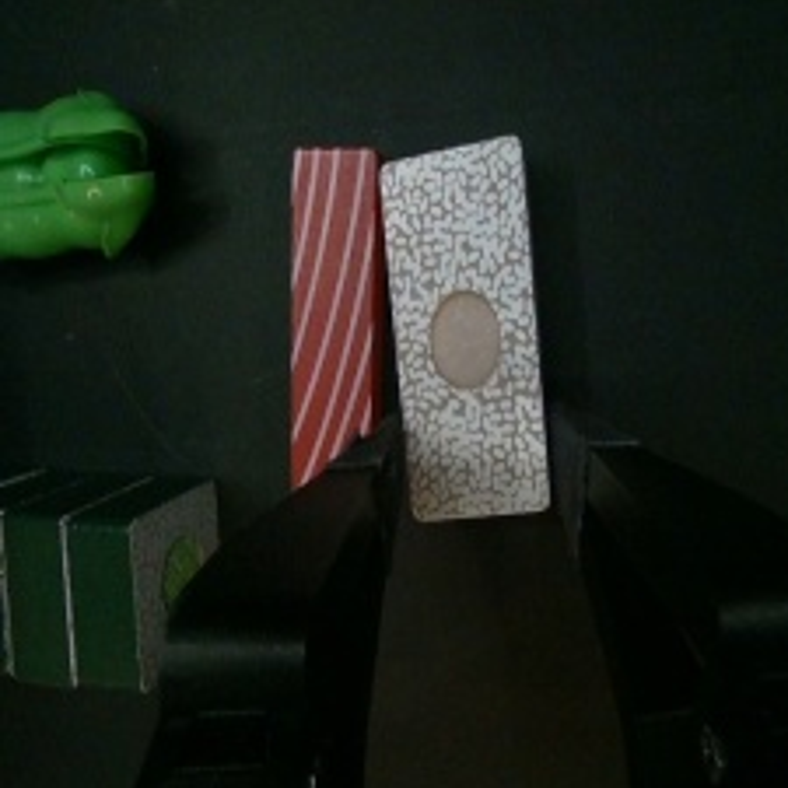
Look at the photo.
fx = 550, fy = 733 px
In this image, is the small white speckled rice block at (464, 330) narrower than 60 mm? yes
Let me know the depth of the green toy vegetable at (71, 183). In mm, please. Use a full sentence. The distance from the camera to the green toy vegetable at (71, 183) is 146 mm.
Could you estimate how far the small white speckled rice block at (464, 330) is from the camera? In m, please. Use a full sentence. The small white speckled rice block at (464, 330) sits 0.139 m from the camera.
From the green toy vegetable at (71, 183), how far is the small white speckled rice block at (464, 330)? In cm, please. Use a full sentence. Measured point to point, the green toy vegetable at (71, 183) and the small white speckled rice block at (464, 330) are 11.0 cm apart.
